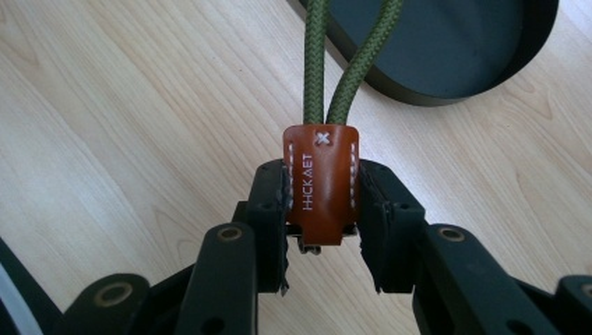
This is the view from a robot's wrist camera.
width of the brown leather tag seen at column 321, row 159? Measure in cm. 2 centimeters
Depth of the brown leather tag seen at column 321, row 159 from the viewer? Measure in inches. 4 inches
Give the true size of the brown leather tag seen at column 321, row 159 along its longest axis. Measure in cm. 4 centimeters
